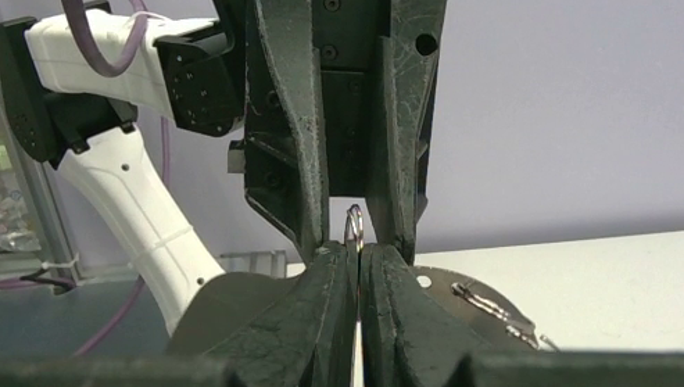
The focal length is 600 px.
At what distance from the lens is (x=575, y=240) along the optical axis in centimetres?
87.0

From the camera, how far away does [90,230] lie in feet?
2.680

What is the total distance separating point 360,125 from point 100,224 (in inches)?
26.50

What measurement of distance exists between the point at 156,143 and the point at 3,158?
22.6 centimetres

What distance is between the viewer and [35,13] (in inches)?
26.77

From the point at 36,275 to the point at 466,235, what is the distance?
0.595 m

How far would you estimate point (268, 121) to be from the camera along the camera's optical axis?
22.0cm

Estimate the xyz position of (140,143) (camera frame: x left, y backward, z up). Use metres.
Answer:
(0.179, -0.548, 0.045)

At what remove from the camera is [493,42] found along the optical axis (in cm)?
72.2

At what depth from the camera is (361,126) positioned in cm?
22.9

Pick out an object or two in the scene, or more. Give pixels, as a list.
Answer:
- hoop [354, 226]

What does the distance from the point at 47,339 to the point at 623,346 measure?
2.260ft

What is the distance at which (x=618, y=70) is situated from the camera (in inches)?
29.54

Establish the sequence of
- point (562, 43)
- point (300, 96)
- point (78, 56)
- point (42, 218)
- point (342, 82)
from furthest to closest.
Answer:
1. point (42, 218)
2. point (562, 43)
3. point (78, 56)
4. point (342, 82)
5. point (300, 96)

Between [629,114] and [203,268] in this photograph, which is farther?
[629,114]

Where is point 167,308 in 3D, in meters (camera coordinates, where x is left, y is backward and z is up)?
(0.154, -0.543, -0.102)

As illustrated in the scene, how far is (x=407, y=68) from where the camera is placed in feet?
0.648

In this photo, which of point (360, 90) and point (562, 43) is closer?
point (360, 90)
